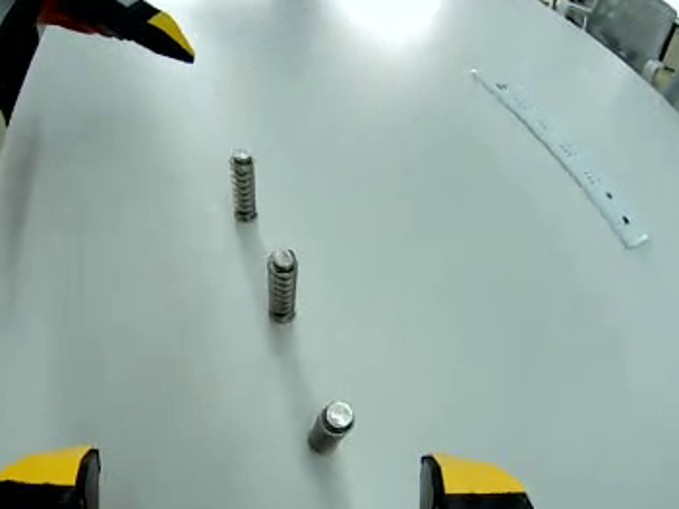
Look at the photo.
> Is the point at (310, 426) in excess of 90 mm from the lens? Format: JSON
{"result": true}
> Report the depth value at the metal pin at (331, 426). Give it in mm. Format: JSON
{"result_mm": 155}
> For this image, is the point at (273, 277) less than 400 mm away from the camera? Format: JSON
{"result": true}
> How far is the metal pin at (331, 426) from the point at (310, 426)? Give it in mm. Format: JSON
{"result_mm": 54}
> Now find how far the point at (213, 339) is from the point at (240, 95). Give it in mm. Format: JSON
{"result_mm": 252}
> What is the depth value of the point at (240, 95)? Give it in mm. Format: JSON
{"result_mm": 370}
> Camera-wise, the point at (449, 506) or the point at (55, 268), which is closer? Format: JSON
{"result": "point at (449, 506)"}
